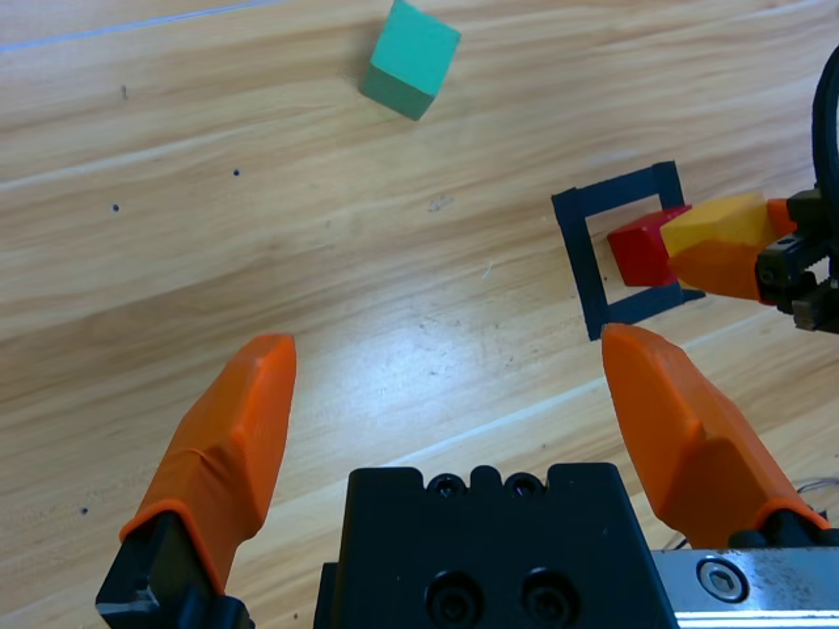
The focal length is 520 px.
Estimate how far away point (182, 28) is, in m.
0.28
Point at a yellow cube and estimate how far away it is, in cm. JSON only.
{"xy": [736, 219], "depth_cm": 26.8}
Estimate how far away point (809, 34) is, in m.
0.39
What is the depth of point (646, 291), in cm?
36.5
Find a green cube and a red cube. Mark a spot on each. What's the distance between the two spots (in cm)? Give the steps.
Green cube: pixel (414, 49), depth ≈ 27.6 cm
Red cube: pixel (636, 243), depth ≈ 33.0 cm
Difference in the image plane ≈ 17.2 cm
Depth difference = 33.0 − 27.6 = 5.4 cm
Total distance = √(difference in the image plane² + depth difference²) = √(17.2² + 5.4²) = 18.0 cm
